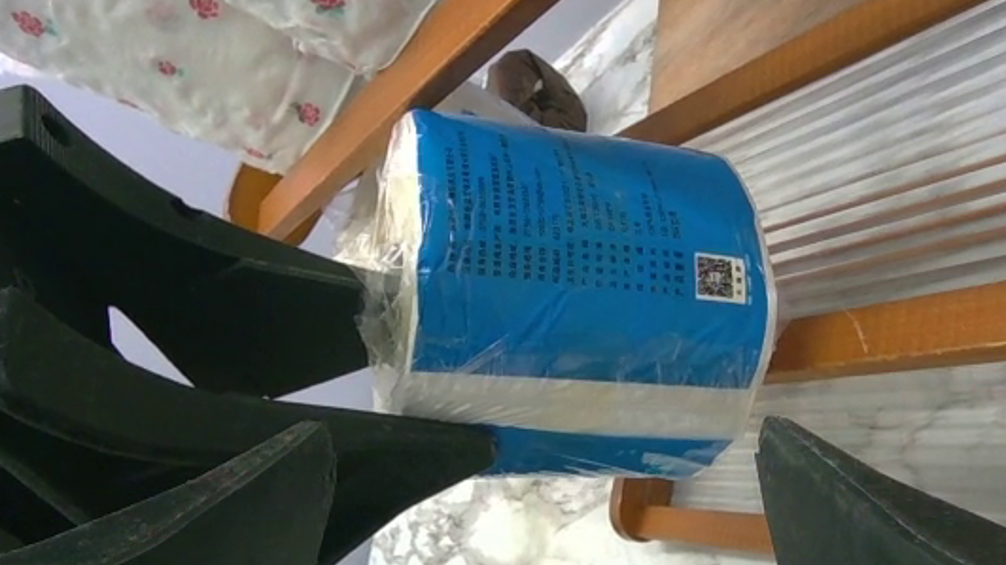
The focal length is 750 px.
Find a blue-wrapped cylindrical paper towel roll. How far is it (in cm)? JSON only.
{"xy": [573, 280], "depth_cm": 18.2}
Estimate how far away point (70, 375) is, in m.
0.120
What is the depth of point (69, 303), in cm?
15.9
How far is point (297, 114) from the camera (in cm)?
28.2
